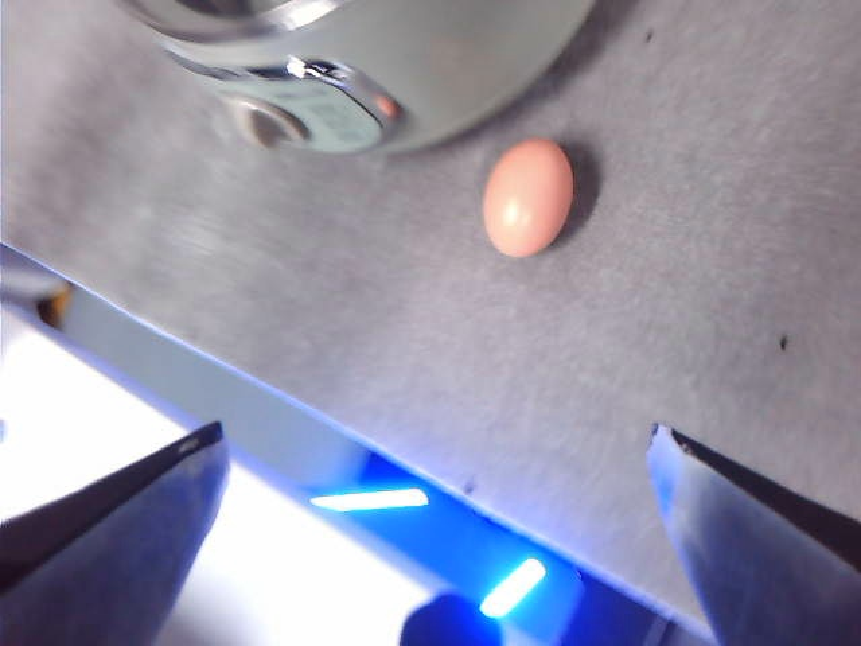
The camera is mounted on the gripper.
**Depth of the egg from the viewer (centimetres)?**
About 28.6 cm

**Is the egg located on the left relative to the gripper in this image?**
No

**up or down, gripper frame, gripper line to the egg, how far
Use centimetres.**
2.9 cm up

